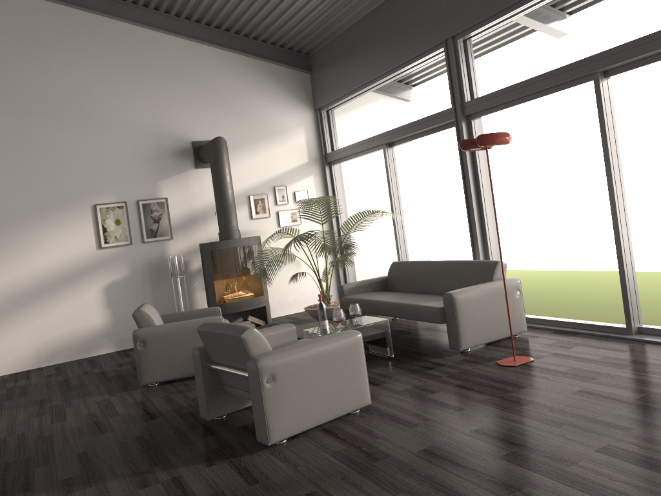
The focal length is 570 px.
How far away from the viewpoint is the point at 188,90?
318 inches

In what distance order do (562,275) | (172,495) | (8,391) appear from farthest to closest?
1. (562,275)
2. (8,391)
3. (172,495)

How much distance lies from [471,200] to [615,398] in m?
2.99

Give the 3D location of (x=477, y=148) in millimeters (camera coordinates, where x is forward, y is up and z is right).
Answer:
(4498, 610, 1155)

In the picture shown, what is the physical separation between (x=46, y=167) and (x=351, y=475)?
5974 millimetres

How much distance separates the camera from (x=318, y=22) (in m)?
7.78

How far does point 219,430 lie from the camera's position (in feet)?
12.6

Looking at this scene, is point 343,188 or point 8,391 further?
point 343,188

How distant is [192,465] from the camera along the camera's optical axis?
10.8 feet

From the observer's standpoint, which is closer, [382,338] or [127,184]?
[382,338]

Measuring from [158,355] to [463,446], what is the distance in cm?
319

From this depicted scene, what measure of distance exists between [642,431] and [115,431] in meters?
3.39

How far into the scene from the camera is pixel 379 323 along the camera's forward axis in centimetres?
528

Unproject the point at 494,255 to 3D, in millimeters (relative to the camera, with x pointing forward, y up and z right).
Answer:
(6210, -321, 1784)

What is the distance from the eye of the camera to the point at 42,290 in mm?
7070

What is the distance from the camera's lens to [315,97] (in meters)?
8.92

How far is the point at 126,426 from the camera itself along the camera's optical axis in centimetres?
419

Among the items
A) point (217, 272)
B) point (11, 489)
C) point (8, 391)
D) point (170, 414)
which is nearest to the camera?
point (11, 489)

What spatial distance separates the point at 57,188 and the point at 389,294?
4372mm

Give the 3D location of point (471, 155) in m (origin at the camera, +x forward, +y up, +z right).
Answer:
(6.14, 0.76, 1.51)

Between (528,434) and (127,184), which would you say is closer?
(528,434)

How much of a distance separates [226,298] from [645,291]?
5.12 m

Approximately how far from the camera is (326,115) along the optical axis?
29.5 ft
